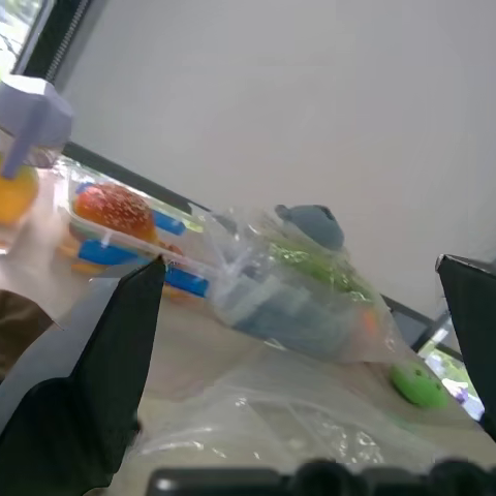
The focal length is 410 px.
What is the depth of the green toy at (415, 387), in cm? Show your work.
Real span ≈ 5.5 cm
Opposite edges: (406, 398), (429, 373)
Span in the image = √((429 - 406)² + (398 - 373)²) = 34 px
Depth = focal length · real span / span in the image = 410 · 5.5 / 34 = 66.3 cm
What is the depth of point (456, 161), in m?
0.91
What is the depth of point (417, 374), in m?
0.64
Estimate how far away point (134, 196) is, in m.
0.43
